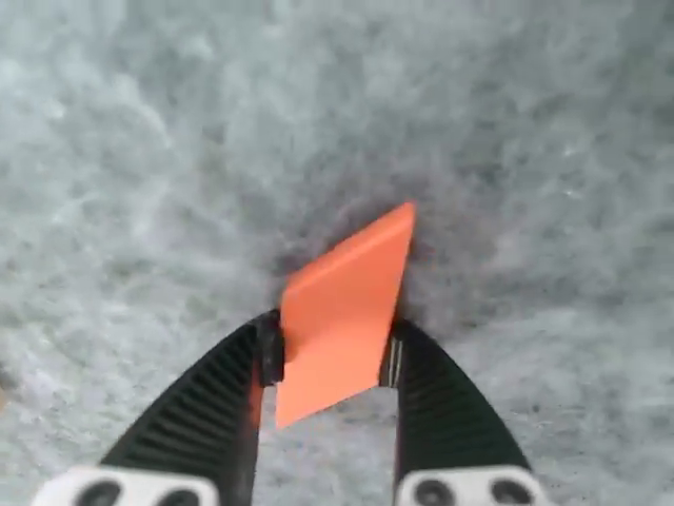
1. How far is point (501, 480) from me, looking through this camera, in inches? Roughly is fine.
That's 3 in.
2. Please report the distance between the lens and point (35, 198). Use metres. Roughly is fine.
It's roughly 0.10 m from the lens.
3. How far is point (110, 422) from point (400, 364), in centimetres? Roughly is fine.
Around 9 cm.
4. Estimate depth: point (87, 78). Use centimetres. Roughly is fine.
Depth: 9 cm.
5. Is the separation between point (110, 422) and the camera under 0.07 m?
nope
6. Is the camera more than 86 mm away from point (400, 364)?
yep
